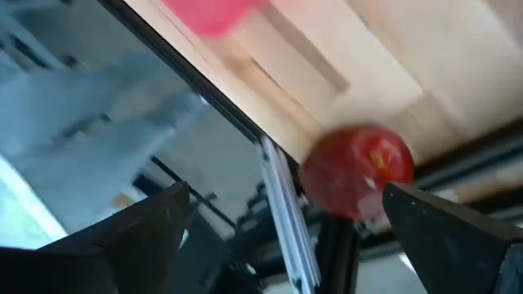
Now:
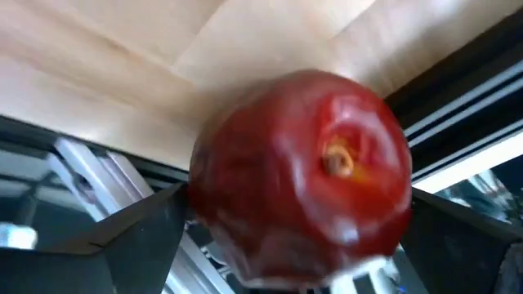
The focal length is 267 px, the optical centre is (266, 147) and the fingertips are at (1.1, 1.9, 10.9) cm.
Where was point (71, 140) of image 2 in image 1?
[268, 138]
